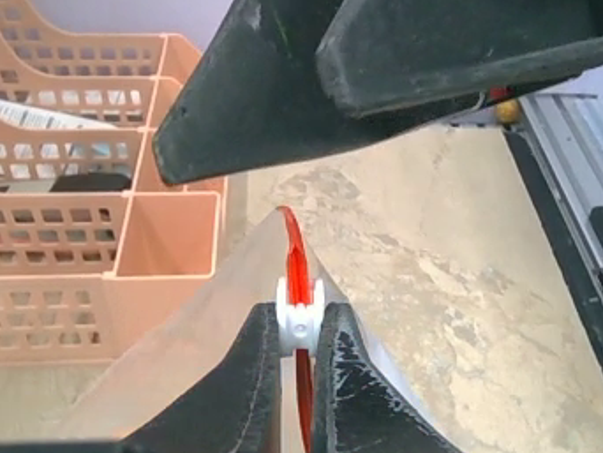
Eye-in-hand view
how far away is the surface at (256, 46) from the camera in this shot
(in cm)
Around 18.4 cm.

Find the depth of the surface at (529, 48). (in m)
Around 0.132 m.

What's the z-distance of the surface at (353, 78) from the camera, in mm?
Around 109 mm.

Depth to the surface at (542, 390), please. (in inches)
Around 19.1 in.

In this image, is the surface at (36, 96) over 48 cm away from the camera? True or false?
True.

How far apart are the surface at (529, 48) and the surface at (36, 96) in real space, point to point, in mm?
Around 575 mm.

